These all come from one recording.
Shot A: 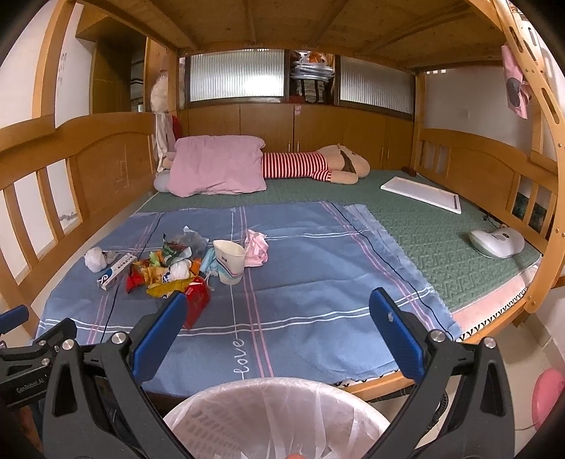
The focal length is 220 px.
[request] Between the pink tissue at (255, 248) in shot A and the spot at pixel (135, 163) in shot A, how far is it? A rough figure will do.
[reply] approx 832 millimeters
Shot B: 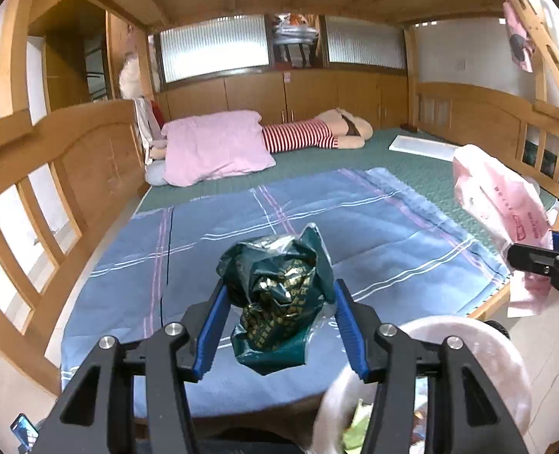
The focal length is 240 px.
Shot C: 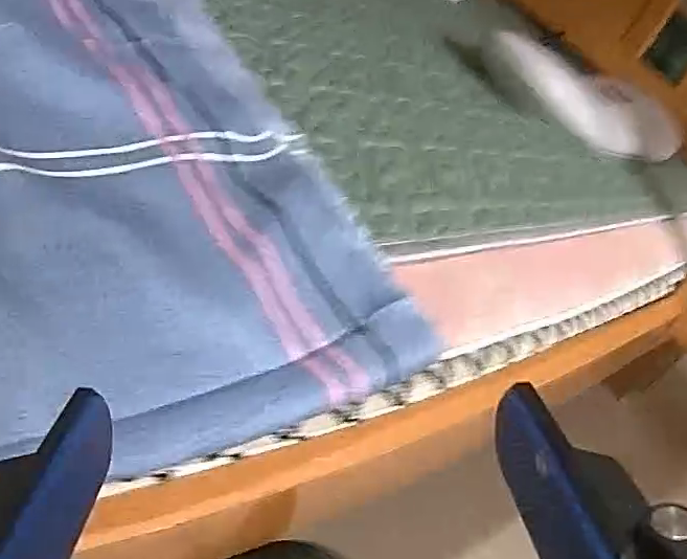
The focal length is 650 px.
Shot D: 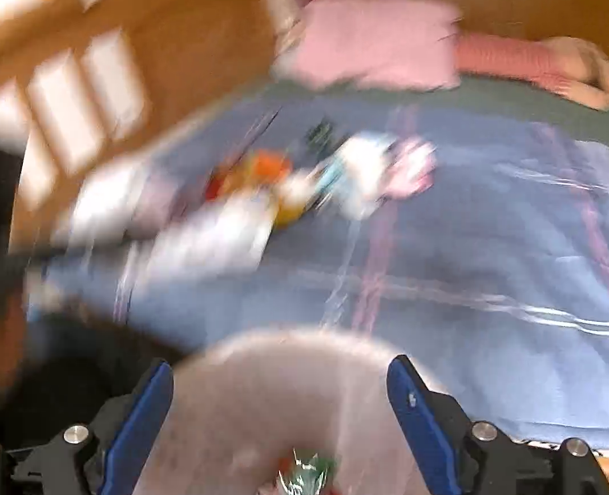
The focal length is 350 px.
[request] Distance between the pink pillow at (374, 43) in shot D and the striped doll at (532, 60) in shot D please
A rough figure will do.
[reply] approx 538 millimeters
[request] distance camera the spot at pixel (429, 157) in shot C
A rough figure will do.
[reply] Close to 451 millimeters.
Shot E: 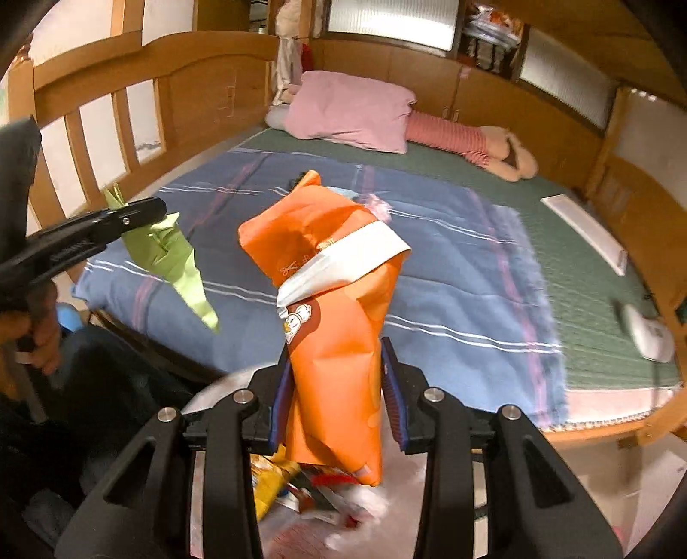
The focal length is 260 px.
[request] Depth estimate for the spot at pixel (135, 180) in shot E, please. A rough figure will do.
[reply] Roughly 509 millimeters.
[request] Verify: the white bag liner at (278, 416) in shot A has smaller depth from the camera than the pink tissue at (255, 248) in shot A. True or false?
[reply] True
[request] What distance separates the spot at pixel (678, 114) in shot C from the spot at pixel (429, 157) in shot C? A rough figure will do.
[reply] I get 816 millimeters.
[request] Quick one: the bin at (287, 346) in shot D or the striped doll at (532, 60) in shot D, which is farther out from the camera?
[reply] It's the striped doll.
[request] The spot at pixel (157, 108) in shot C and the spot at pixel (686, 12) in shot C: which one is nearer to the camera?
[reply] That would be the spot at pixel (157, 108) in shot C.
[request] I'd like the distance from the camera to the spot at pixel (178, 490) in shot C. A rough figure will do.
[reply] 201 millimeters.
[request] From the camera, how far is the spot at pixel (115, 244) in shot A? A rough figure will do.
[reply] I'd estimate 583 millimeters.
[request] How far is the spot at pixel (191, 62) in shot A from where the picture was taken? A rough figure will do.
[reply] The spot at pixel (191, 62) in shot A sits about 1193 millimeters away.
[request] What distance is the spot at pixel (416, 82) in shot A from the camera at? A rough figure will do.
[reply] Looks like 1262 millimeters.
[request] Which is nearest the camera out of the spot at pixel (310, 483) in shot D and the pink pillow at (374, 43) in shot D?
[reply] It's the spot at pixel (310, 483) in shot D.
